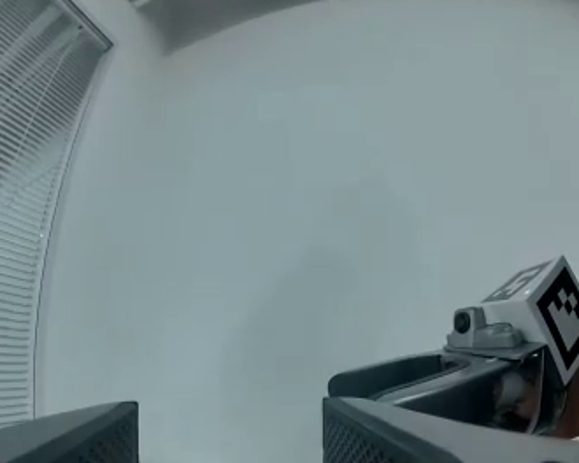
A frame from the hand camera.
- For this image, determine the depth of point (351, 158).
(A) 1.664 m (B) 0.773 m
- B
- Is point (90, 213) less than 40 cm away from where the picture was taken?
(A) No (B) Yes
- A
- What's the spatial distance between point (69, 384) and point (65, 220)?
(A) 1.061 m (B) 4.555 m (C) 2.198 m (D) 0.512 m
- D
